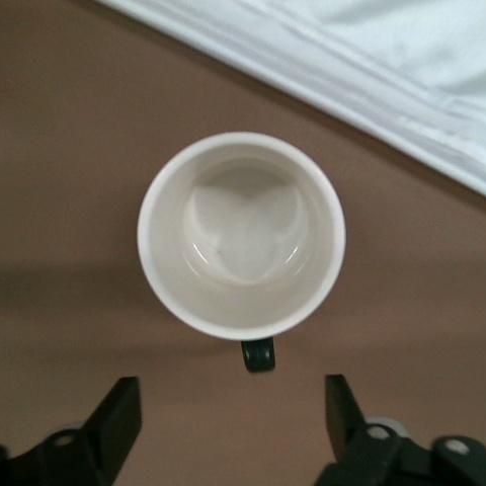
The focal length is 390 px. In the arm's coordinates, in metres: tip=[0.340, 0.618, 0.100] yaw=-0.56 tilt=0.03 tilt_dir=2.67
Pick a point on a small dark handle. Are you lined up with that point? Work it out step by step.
Small dark handle: at (258, 351)
Where the gripper would land: (246, 318)
Error right in the picture ≈ 0.008 m
Error up in the picture ≈ -0.017 m
Picture right, in the arm's axes = (cos(yaw), sin(yaw)) = (cos(-0.56), sin(-0.56)) = (0.847, -0.531)
Picture up, in the arm's axes = (-sin(yaw), cos(yaw)) = (0.531, 0.847)
Move = error right × picture right + error up × picture up = 0.008 × (0.847, -0.531) + (-0.017) × (0.531, 0.847) = (-0.002, -0.019) m
Goal = tip + move = (0.340, 0.618) + (-0.002, -0.019) = (0.338, 0.599) m
Distance to move = √((-0.002)² + (-0.019)²) = 0.019 m
Lined up (within 0.02 m)? 0.019 < 0.02, so yes
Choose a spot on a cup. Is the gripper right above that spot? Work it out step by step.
Cup: at (242, 222)
Where the gripper would land: (246, 318)
Error right in the picture ≈ 0.000 m
Error up in the picture ≈ 0.064 m
Picture right, in the arm's axes = (cos(yaw), sin(yaw)) = (cos(-0.56), sin(-0.56)) = (0.847, -0.531)
Picture up, in the arm's axes = (-sin(yaw), cos(yaw)) = (0.531, 0.847)
Move = error right × picture right + error up × picture up = 0.000 × (0.847, -0.531) + 0.064 × (0.531, 0.847) = (0.034, 0.054) m
Goal = tip + move = (0.340, 0.618) + (0.034, 0.054) = (0.374, 0.672) m
Distance to move = √(0.034² + 0.054²) = 0.064 m
Lined up (within 0.02 m)? 0.064 ≥ 0.02, so no
